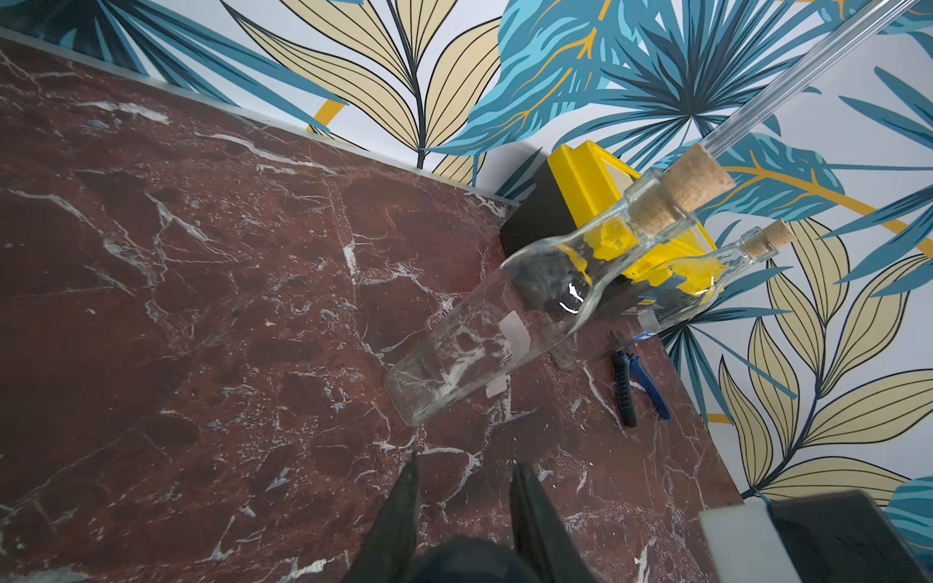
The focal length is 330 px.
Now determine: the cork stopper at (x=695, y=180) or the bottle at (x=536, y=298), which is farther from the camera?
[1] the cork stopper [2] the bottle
[2] the bottle
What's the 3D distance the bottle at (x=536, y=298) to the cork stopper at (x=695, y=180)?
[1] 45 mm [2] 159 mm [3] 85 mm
[3] 85 mm
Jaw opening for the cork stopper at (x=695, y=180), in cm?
1.9 cm.
